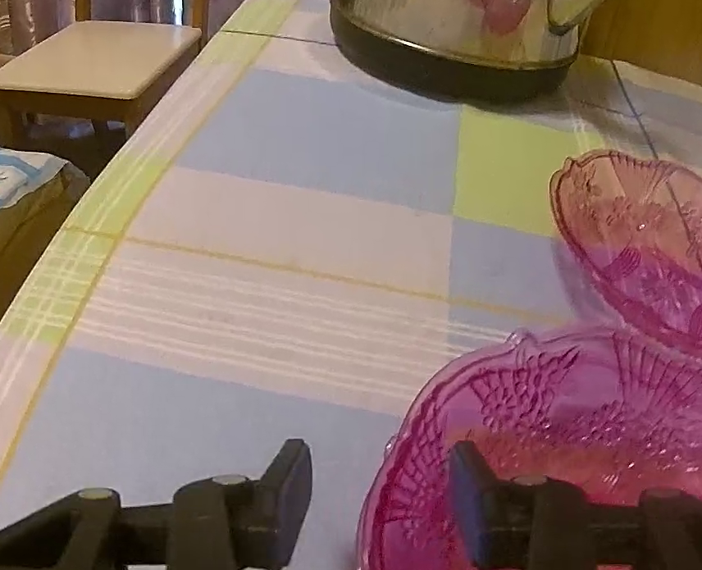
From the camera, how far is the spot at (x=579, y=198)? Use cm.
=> That's 35.3 centimetres.
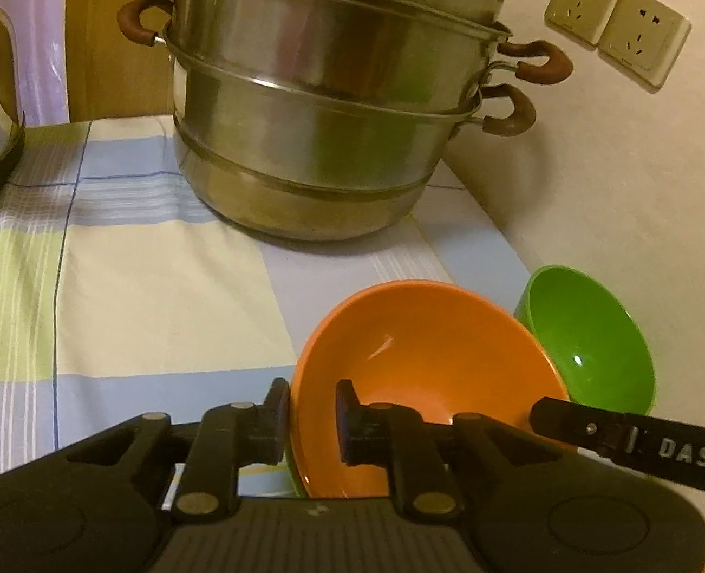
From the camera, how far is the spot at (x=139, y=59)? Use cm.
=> That's 36.6 centimetres.
